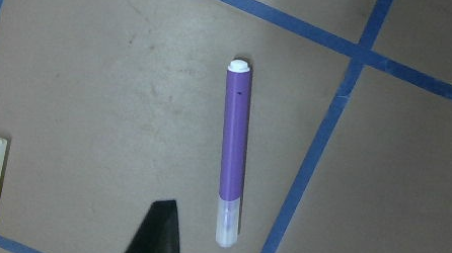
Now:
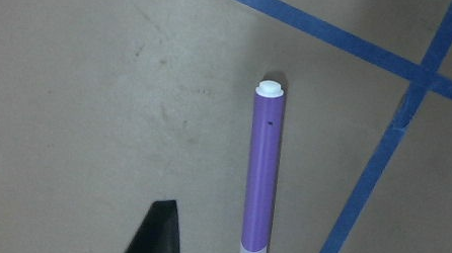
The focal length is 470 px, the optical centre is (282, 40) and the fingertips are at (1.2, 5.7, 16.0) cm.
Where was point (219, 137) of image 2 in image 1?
[199, 108]
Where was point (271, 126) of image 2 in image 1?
[241, 96]
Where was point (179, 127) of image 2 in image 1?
[166, 101]
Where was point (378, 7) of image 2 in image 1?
out of view
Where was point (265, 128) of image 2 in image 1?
[235, 97]
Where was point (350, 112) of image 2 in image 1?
[304, 84]
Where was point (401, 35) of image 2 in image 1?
[342, 21]
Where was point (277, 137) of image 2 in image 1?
[246, 105]
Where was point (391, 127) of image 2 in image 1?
[337, 95]
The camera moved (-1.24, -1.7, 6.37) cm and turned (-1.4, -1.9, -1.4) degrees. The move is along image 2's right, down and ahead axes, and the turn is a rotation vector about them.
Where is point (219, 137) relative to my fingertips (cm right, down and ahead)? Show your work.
Same point in image 1: (199, 108)
Lens distortion: small
With the camera's turn undone = (199, 108) rotated by (1.4, 1.9, 1.4) degrees = (214, 94)
Disparity in y = 94 − 137 = -43 px
Pixels from centre = 94 − 40 = 54 px
Depth = (focal length × move down − pixels from centre × move ahead) ÷ disparity = (470 × (-1.7) − 54 × 6.37) ÷ (-43) = (-799 − 343.98) ÷ (-43) = -1142.98 ÷ (-43) = 26.6 cm
Right of the camera = (x − centre x) × depth ÷ focal length = (219 − 282) × 26.6 ÷ 470 = -3.6 cm
Down from the camera = (y − centre y) × depth ÷ focal length = (137 − 40) × 26.6 ÷ 470 = 5.5 cm
From the fingertips = (right, down, depth) − fingertips = (-3.6, 5.5, 26.6) − (1.2, 5.7, 16.0) = (-4.8, -0.2, 10.6) cm
Is that point where the fingertips would close? no
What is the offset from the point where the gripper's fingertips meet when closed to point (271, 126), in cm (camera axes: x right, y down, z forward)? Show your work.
Same point in image 1: (241, 96)
Lens distortion: small
With the camera's turn undone = (241, 96) rotated by (1.4, 1.9, 1.4) degrees = (256, 83)
Disparity in y = 83 − 126 = -43 px
Pixels from centre = 83 − 40 = 43 px
Depth = (focal length × move down − pixels from centre × move ahead) ÷ disparity = (470 × (-1.7) − 43 × 6.37) ÷ (-43) = (-799 − 273.91) ÷ (-43) = -1072.91 ÷ (-43) = 25.0 cm
Right of the camera = (x − centre x) × depth ÷ focal length = (271 − 282) × 25.0 ÷ 470 = -0.6 cm
Down from the camera = (y − centre y) × depth ÷ focal length = (126 − 40) × 25.0 ÷ 470 = 4.6 cm
From the fingertips = (right, down, depth) − fingertips = (-0.6, 4.6, 25.0) − (1.2, 5.7, 16.0) = (-1.8, -1.1, 9.0) cm
Is that point where the fingertips would close? no
